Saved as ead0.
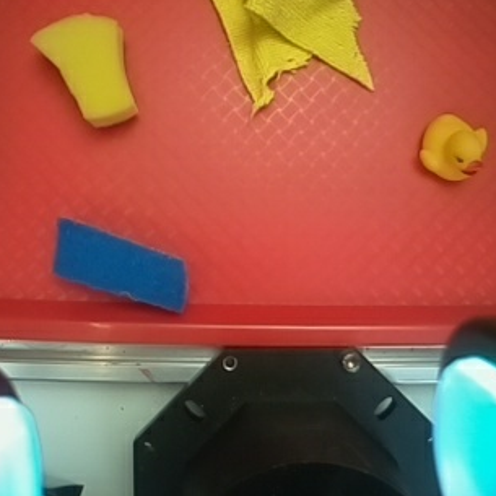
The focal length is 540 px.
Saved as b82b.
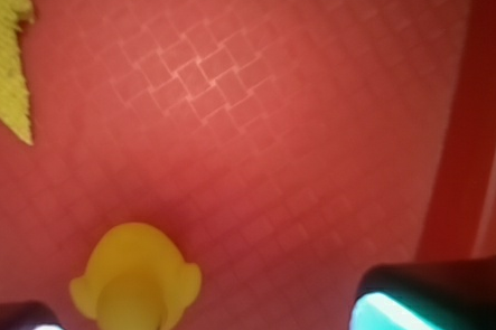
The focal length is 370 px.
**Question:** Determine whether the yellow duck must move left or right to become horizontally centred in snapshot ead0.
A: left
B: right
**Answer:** A: left

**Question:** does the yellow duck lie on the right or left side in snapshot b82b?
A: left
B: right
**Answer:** A: left

